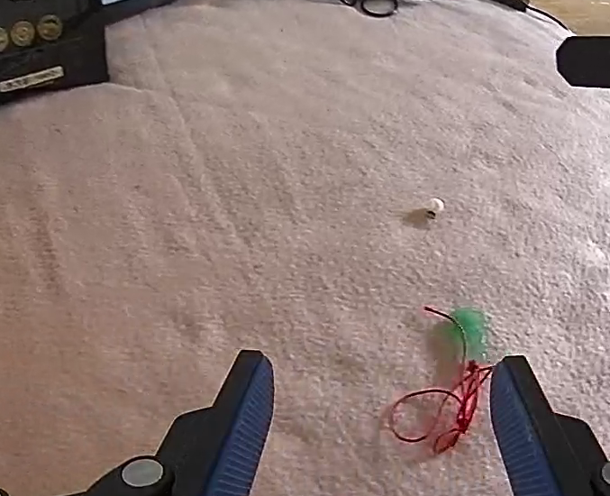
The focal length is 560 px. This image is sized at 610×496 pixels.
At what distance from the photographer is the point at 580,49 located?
0.17 meters

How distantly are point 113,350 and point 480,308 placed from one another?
166 mm

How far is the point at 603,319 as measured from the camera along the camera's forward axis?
0.825ft

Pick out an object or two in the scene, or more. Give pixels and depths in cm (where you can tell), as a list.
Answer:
- red cord (469, 395)
- small white pearl (434, 206): 28.9 cm

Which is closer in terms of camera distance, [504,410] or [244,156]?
[504,410]

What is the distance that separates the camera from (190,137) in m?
0.32

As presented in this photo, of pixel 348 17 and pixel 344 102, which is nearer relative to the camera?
pixel 344 102

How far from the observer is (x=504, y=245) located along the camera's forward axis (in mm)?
279

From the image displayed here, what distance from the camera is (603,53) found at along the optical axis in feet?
0.52

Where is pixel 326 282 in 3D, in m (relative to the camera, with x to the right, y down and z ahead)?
(0.010, 0.016, 0.255)

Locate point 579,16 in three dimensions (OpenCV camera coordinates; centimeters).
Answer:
(80.6, -69.4, 141.0)

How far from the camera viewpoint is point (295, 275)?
0.844ft

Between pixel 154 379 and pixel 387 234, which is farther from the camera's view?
pixel 387 234

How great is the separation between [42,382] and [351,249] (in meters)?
0.16

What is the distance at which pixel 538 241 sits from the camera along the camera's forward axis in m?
0.28

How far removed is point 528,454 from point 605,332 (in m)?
0.19

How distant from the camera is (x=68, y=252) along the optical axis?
257 mm

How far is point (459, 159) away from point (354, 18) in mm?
206
